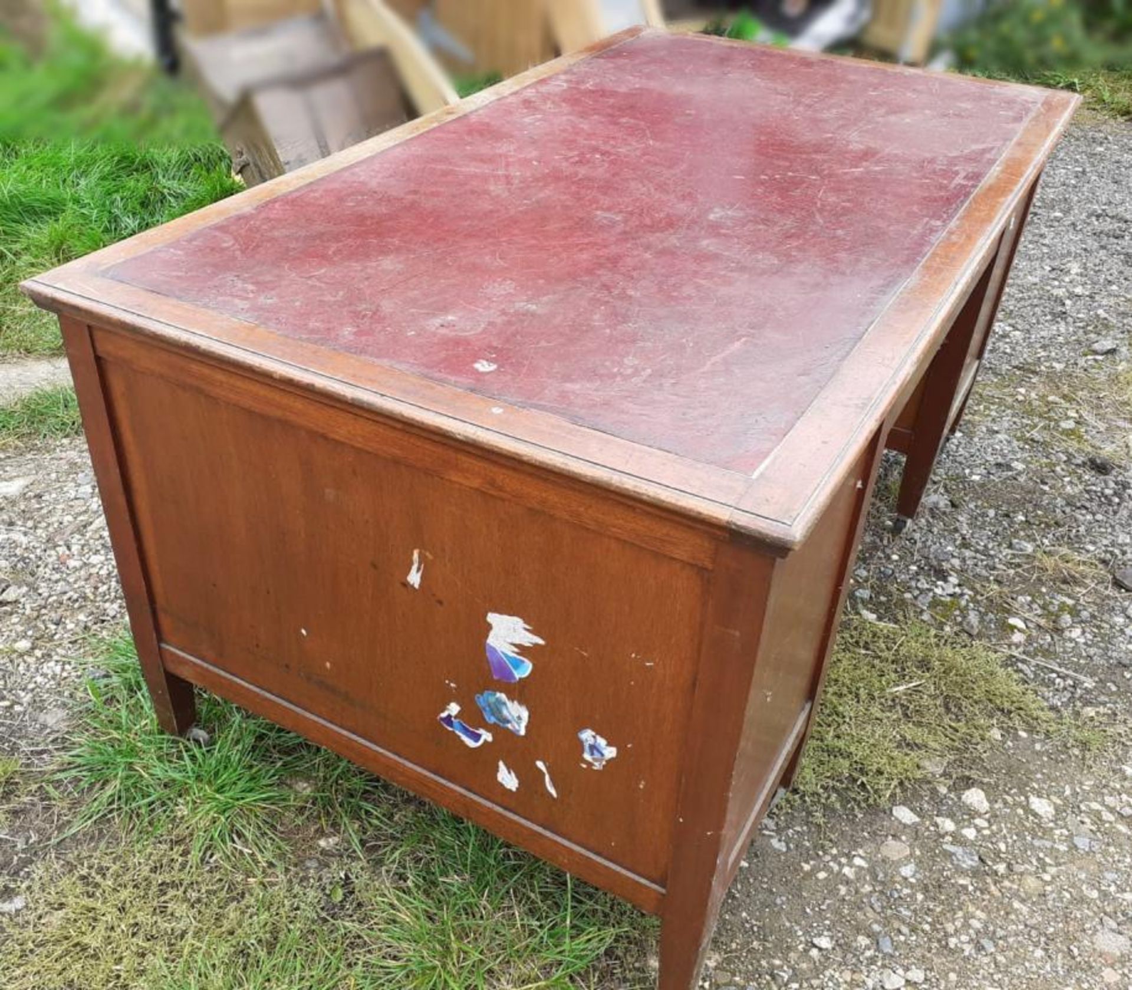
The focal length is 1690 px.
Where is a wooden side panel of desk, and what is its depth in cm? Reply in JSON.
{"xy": [394, 648], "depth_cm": 214.9}
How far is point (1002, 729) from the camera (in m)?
2.758
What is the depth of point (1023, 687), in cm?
284.6
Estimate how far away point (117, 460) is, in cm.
224.8
